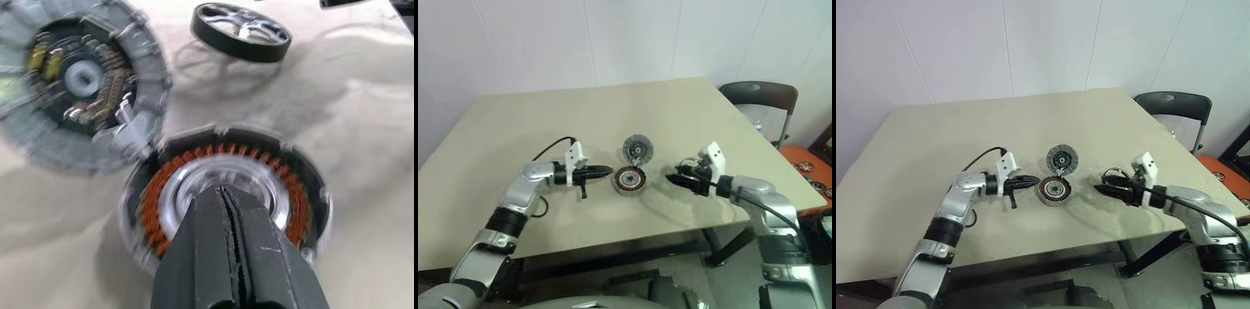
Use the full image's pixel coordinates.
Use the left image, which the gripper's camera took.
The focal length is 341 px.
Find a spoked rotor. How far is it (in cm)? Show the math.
Location: (240, 32)
Edges: (192, 19), (288, 46)
Size in the image = sqrt((288 - 192)**2 + (46 - 19)**2) = 100 px
Real size ~ 7.9 cm
Depth = focal length * real size / size in the image = 341 * 7.9 / 100 = 26.9 cm
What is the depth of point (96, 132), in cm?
16.1
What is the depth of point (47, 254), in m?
0.170
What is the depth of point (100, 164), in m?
0.158
